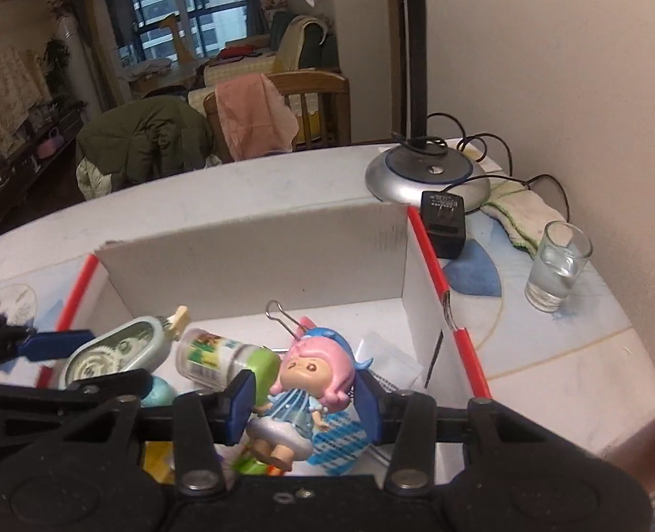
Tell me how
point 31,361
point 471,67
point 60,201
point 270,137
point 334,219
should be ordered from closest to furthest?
1. point 31,361
2. point 334,219
3. point 471,67
4. point 270,137
5. point 60,201

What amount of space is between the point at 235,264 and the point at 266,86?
885 millimetres

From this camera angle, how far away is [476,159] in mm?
516

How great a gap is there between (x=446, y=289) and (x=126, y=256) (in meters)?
0.26

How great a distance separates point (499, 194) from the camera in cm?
45.2

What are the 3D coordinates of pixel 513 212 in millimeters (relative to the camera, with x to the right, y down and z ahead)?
(235, -71, 404)

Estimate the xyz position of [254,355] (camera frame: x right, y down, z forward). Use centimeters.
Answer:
(-5.3, 6.6, 25.1)

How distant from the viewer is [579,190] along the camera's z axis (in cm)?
42.0

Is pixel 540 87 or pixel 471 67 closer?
pixel 540 87

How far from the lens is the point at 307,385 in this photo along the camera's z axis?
0.12m

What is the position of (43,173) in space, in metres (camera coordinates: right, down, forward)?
(-3.052, -1.096, 2.856)

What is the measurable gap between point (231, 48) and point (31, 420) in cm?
374.1

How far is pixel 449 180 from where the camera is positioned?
0.44m

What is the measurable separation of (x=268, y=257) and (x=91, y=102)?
490.2 centimetres

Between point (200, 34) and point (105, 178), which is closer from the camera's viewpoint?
point (105, 178)

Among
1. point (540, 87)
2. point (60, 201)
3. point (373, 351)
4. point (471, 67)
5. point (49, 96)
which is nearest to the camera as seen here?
point (373, 351)

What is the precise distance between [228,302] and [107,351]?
0.15 metres

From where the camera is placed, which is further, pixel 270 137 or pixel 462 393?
pixel 270 137

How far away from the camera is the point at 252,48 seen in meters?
3.00

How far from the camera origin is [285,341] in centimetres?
31.3

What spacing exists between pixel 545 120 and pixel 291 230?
467 mm

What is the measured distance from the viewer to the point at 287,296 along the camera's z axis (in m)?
0.32

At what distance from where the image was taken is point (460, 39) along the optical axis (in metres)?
0.62
